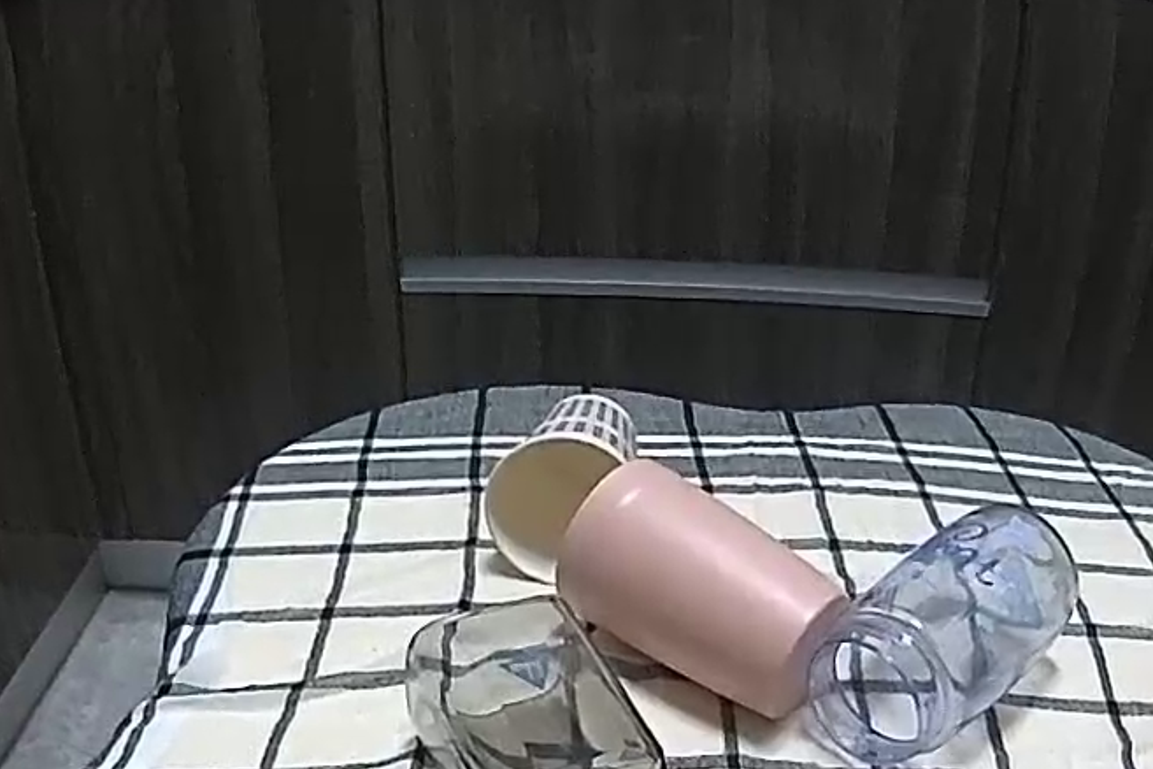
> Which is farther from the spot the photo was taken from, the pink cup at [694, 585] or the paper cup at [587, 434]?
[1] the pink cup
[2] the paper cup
2
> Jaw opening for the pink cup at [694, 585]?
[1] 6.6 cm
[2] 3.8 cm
1
